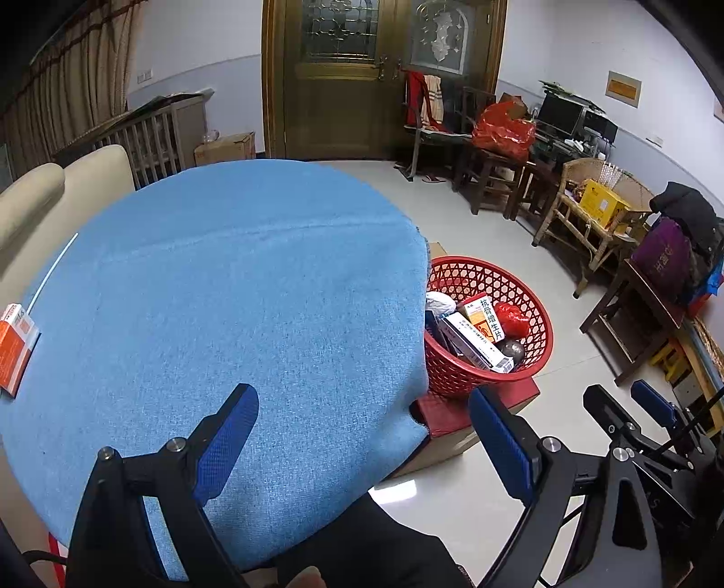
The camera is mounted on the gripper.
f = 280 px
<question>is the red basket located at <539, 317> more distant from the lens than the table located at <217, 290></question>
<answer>Yep.</answer>
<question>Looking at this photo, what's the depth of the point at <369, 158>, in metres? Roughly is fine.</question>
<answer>2.50 metres from the camera.</answer>
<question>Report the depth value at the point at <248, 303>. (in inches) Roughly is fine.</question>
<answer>11 inches.</answer>
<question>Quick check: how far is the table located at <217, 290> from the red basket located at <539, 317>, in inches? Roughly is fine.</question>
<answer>My estimate is 19 inches.</answer>
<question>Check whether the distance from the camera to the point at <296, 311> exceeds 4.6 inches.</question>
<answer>Yep.</answer>
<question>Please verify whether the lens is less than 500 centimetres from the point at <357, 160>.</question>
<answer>Yep.</answer>
